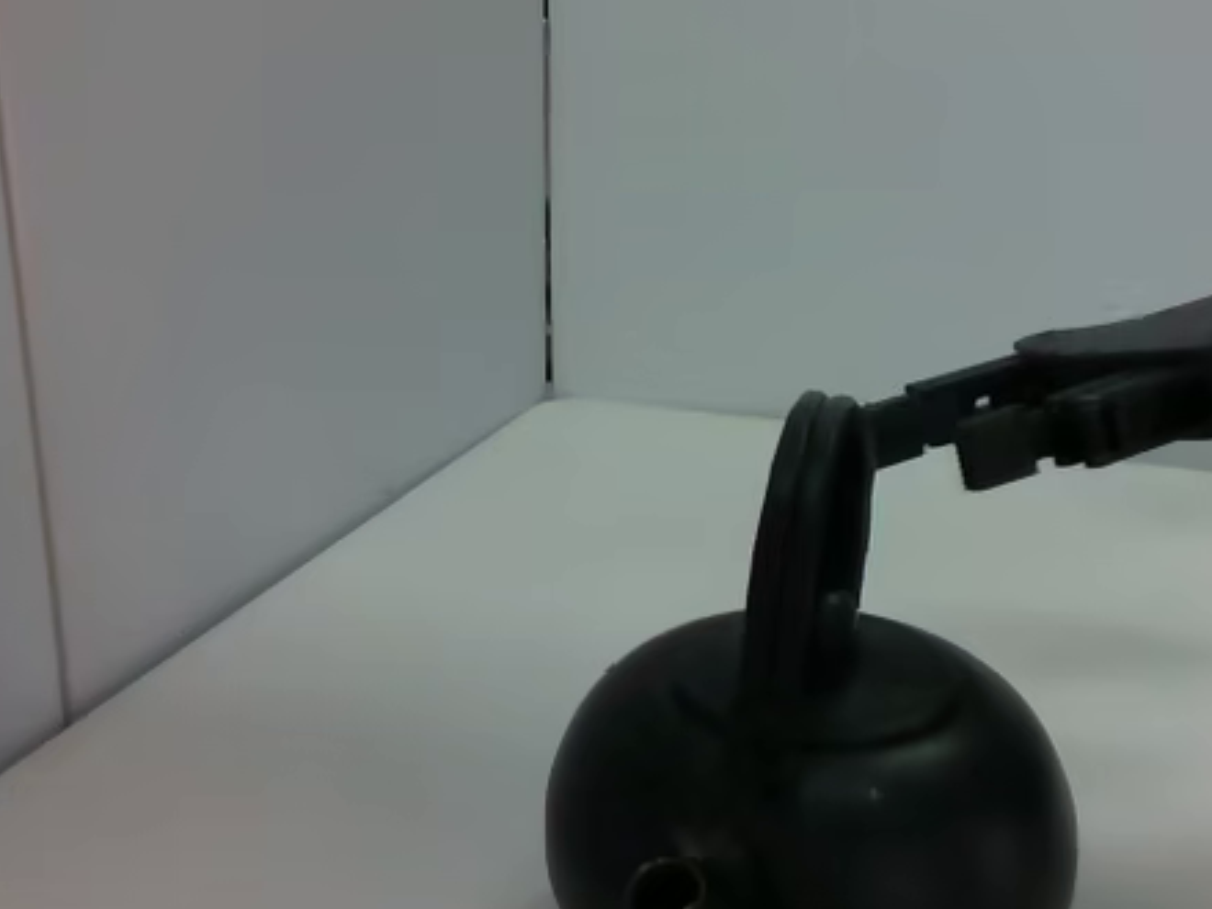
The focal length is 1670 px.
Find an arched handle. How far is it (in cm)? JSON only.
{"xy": [808, 568], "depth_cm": 39.1}
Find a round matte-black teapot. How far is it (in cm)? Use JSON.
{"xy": [813, 811], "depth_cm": 38.8}
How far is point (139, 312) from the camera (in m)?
0.594
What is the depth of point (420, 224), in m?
0.777
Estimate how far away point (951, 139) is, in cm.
81.9
